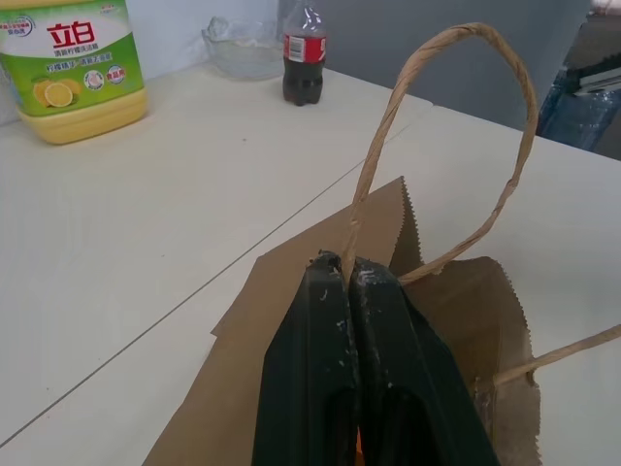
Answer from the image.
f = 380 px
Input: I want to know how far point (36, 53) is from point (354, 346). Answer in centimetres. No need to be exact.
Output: about 50 cm
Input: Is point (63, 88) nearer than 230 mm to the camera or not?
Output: no
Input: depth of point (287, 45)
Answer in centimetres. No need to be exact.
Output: about 54 cm
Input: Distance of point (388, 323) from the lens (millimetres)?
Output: about 66 mm
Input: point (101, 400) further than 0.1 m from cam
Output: yes
